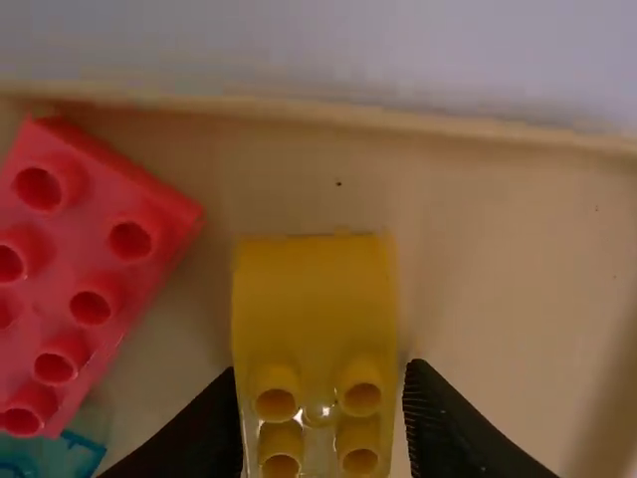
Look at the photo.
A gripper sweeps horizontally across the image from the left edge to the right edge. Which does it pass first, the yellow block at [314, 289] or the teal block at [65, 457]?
the teal block
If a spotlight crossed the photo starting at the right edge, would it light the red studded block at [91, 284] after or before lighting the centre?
after
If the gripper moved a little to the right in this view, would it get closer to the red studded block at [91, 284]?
no
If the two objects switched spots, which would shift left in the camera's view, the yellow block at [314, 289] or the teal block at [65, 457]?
the yellow block
